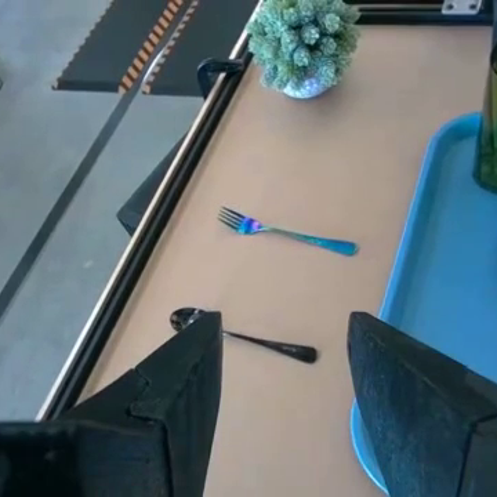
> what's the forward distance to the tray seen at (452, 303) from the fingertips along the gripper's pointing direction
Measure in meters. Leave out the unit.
0.322
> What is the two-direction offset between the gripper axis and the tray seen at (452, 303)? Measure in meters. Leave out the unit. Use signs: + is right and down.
0.203, 0.152
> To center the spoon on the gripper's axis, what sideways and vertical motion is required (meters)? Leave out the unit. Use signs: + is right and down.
0.049, 0.211
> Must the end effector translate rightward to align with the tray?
yes
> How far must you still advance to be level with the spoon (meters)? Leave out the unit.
0.321
